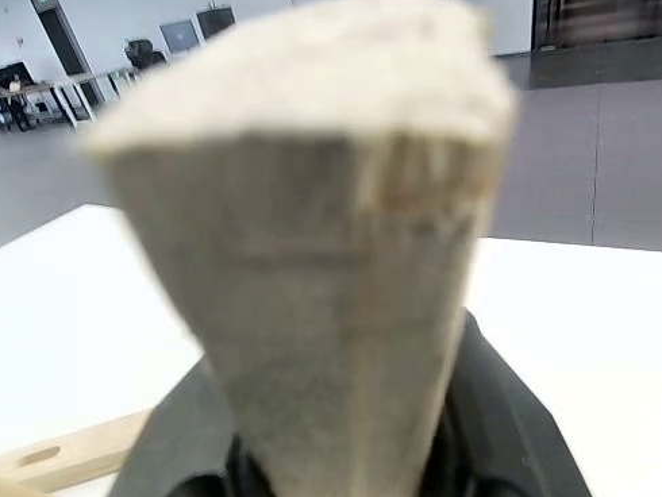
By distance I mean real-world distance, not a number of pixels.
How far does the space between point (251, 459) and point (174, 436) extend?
11 millimetres

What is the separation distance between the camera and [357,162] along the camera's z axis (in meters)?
0.04

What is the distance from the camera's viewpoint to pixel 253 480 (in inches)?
2.35

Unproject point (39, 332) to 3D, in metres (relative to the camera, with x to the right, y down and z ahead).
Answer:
(-0.315, 0.092, 0.462)

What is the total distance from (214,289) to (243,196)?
0.01 meters

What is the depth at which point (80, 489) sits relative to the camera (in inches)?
11.07

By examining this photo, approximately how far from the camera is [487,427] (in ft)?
0.18

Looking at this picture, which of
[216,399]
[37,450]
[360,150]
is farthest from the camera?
[37,450]

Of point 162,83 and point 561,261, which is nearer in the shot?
point 162,83

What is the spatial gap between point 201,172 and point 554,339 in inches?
12.70

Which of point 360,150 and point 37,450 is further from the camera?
point 37,450

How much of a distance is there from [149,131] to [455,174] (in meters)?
0.03

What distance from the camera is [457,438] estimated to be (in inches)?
2.21

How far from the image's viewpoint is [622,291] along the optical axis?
32.3 centimetres

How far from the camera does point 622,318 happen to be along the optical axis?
0.978ft

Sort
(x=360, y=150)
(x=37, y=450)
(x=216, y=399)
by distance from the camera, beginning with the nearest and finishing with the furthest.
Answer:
(x=360, y=150)
(x=216, y=399)
(x=37, y=450)

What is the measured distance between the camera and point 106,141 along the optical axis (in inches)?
1.67

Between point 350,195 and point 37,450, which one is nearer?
point 350,195

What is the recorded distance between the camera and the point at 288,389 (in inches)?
2.05

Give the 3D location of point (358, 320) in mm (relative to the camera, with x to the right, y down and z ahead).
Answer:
(3, 9, 48)

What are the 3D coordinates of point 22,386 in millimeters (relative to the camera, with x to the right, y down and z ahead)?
(-283, 128, 390)
